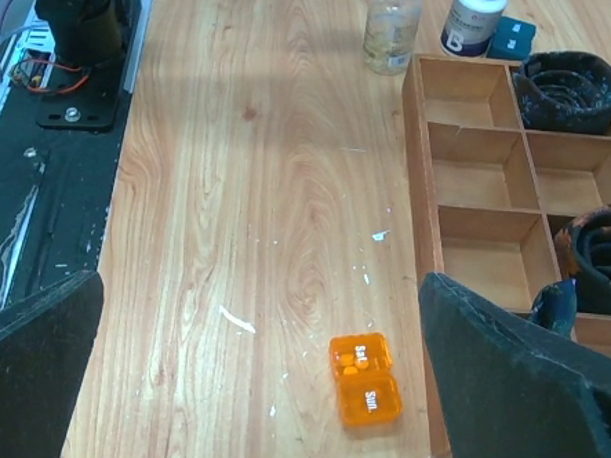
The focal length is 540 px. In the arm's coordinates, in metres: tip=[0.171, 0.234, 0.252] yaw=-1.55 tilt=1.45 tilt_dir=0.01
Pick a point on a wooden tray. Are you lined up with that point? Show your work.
Wooden tray: at (497, 185)
Going straight down, the gripper lands at: (246, 449)
Offset right in the picture ≈ 0.214 m
Offset up in the picture ≈ 0.219 m
Picture right, in the arm's axes = (cos(yaw), sin(yaw)) = (cos(-1.55), sin(-1.55)) = (0.021, -1.000)
Picture up, in the arm's axes = (-sin(yaw), cos(yaw)) = (1.000, 0.021)
Move = offset right × picture right + offset up × picture up = 0.214 × (0.021, -1.000) + 0.219 × (1.000, 0.021) = (0.223, -0.209) m
Target = tip + move = (0.171, 0.234) + (0.223, -0.209) = (0.394, 0.025) m
Length of the move = √(0.223² + (-0.209)²) = 0.306 m
Lined up (within 0.02 m)? 0.306 ≥ 0.02, so no
